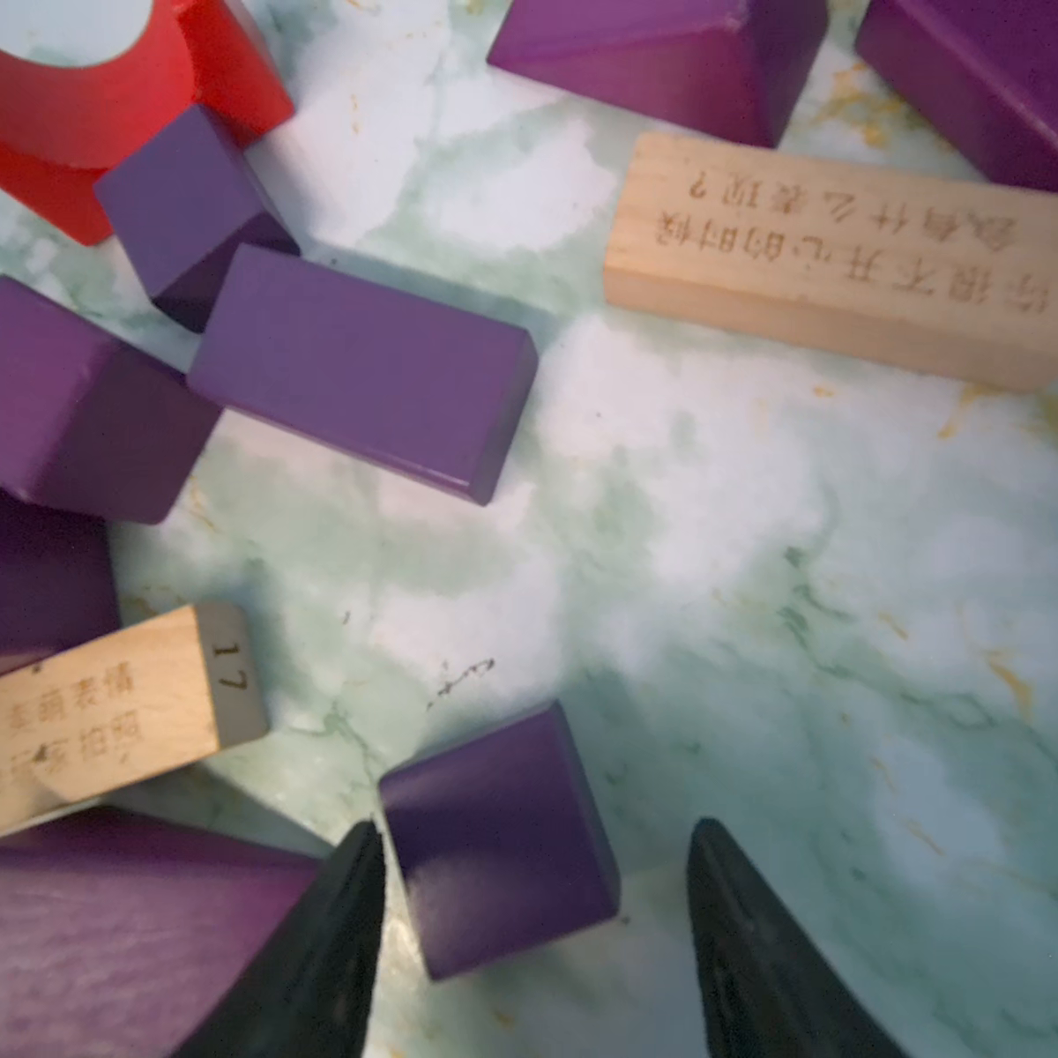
The physical width of the purple cube comes out to 3.3 cm.
